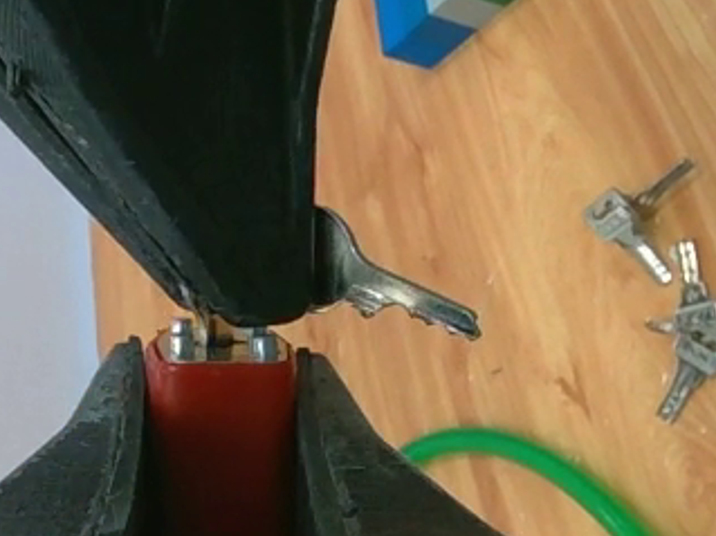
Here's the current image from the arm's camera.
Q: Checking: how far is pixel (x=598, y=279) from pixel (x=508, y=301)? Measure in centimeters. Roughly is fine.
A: 5
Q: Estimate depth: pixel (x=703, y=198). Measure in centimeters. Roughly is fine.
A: 37
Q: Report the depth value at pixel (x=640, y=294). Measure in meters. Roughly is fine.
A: 0.39
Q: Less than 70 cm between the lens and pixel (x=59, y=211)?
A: No.
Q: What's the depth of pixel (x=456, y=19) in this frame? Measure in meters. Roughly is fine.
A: 0.48
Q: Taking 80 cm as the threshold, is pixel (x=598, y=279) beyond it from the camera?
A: No.
